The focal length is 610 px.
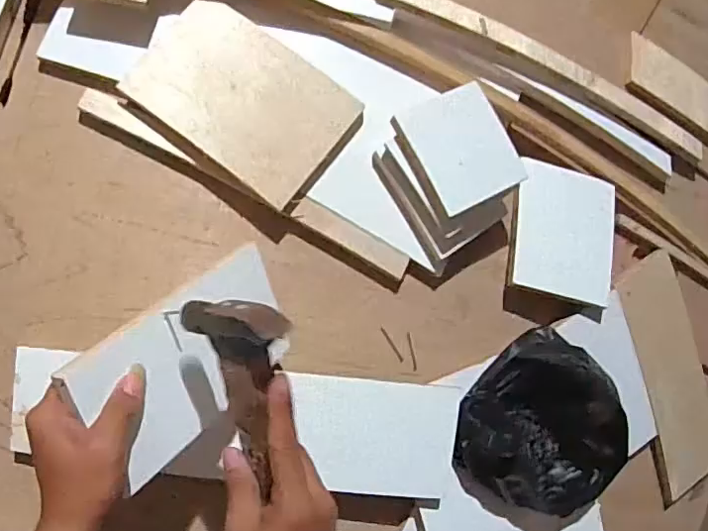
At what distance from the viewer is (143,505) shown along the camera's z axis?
2.092 feet

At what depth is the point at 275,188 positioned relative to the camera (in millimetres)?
598

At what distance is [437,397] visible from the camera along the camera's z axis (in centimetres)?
59.8

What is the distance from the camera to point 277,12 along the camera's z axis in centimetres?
61.0

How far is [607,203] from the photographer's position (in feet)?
2.252

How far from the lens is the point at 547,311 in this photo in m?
0.670

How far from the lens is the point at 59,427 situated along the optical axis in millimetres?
369

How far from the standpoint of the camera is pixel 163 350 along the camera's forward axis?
1.470 feet

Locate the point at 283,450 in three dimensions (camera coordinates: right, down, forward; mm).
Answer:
(-44, 121, 389)

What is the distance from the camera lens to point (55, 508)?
0.351 meters

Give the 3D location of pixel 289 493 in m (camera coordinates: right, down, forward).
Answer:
(-0.038, 0.149, 0.381)
